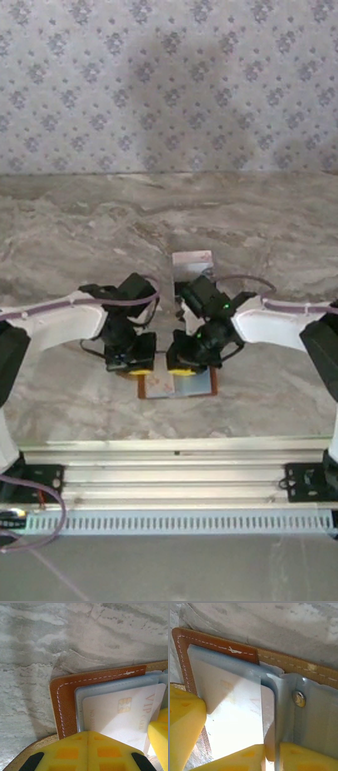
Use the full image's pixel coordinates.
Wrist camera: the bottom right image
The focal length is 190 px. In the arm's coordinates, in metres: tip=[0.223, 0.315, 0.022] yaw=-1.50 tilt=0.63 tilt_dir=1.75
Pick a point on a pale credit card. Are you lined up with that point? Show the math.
Pale credit card: pixel (269, 708)
Spot straight below the gripper: (272, 751)
Gap right in the image ≈ 0.000 m
Gap up in the image ≈ 0.028 m
Image right, in the arm's axes = (cos(yaw), sin(yaw)) = (cos(-1.50), sin(-1.50)) = (0.071, -0.997)
Image up, in the arm's axes = (-sin(yaw), cos(yaw)) = (0.997, 0.071)
Move = gap right × image right + gap up × image up = 0.000 × (0.071, -0.997) + 0.028 × (0.997, 0.071) = (0.028, 0.002) m
Goal = tip + move = (0.223, 0.315) + (0.028, 0.002) = (0.251, 0.317) m
Length of the move = √(0.028² + 0.002²) = 0.028 m
Lined up (within 0.02 m)? 0.028 ≥ 0.02, so no
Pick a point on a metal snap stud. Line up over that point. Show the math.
Metal snap stud: pixel (298, 698)
Spot straight below the gripper: (272, 751)
Gap right in the image ≈ 0.010 m
Gap up in the image ≈ 0.034 m
Image right, in the arm's axes = (cos(yaw), sin(yaw)) = (cos(-1.50), sin(-1.50)) = (0.071, -0.997)
Image up, in the arm's axes = (-sin(yaw), cos(yaw)) = (0.997, 0.071)
Move = gap right × image right + gap up × image up = 0.010 × (0.071, -0.997) + 0.034 × (0.997, 0.071) = (0.035, -0.008) m
Goal = tip + move = (0.223, 0.315) + (0.035, -0.008) = (0.258, 0.307) m
Length of the move = √(0.035² + (-0.008)²) = 0.036 m
Lined up to begin with (within 0.02 m)? 0.036 ≥ 0.02, so no
